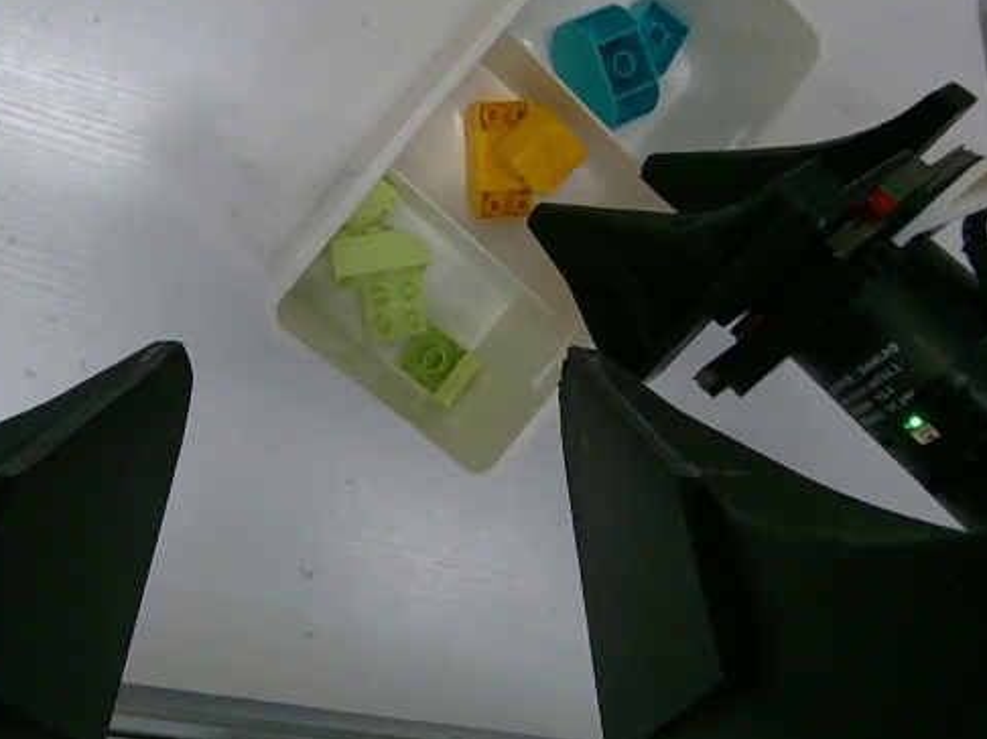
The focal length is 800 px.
Input: Along the tool's pointing axis, how far past the tip is the yellow brick @ (541, 149)? No need to be exact.
Output: Estimated 22 cm.
Input: I need to line up with the yellow brick @ (541, 149). How far sideways? No need to be exact.
Output: 8 cm to the right to line up with the yellow brick @ (541, 149).
